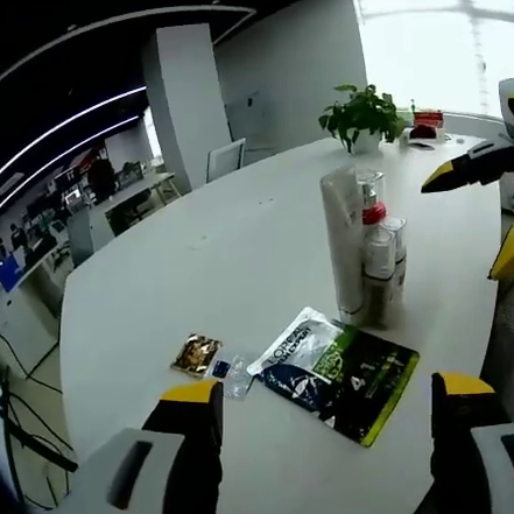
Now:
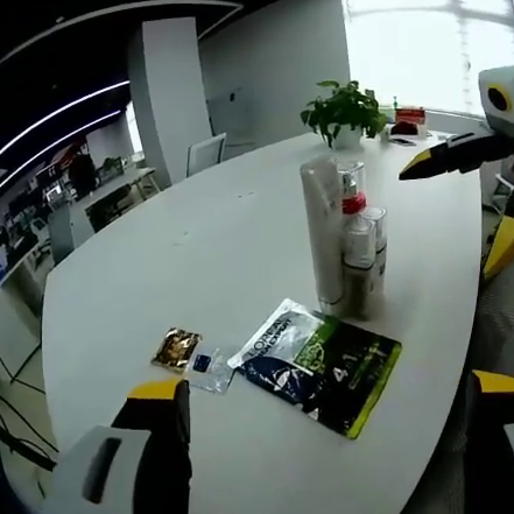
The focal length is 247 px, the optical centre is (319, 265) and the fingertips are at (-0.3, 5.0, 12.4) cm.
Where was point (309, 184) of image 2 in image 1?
[329, 197]
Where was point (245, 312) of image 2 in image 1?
[265, 319]
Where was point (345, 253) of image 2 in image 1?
[365, 264]
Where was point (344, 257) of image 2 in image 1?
[364, 267]
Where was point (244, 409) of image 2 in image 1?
[262, 415]
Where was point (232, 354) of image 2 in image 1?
[252, 361]
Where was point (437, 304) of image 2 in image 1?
[455, 314]
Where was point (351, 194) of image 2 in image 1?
[371, 204]
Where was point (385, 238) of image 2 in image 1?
[404, 248]
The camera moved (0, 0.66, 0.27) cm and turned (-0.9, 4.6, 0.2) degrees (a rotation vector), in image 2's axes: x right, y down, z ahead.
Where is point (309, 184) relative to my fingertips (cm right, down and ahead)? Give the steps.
Match in image 1: (329, 197)
Lens distortion: small
Without the rotation = (329, 197) rotated by (0.9, -4.6, -0.2) degrees = (309, 193)
Shift in y = 193 - 184 = 9 px, too small to triangulate
Depth ≈ 18.5 cm
Right of the camera ≈ -0.8 cm
Down from the camera ≈ -6.3 cm
From the fingertips = (right, down, depth) - fingertips = (-0.8, -6.3, 18.5) - (-0.3, 5.0, 12.4) = (-0.5, -11.3, 6.1) cm
Is that point where the fingertips would close? no
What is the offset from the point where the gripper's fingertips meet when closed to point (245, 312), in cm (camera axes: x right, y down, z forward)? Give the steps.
Match in image 1: (265, 319)
Lens distortion: small
Without the rotation = (265, 319) rotated by (0.9, -4.6, -0.2) degrees = (244, 316)
Shift in y = 316 - 312 = 4 px, too small to triangulate
Depth ≈ 31.4 cm
Right of the camera ≈ -9.9 cm
Down from the camera ≈ 6.3 cm
From the fingertips = (right, down, depth) - fingertips = (-9.9, 6.3, 31.4) - (-0.3, 5.0, 12.4) = (-9.6, 1.3, 19.0) cm
Is that point where the fingertips would close? no
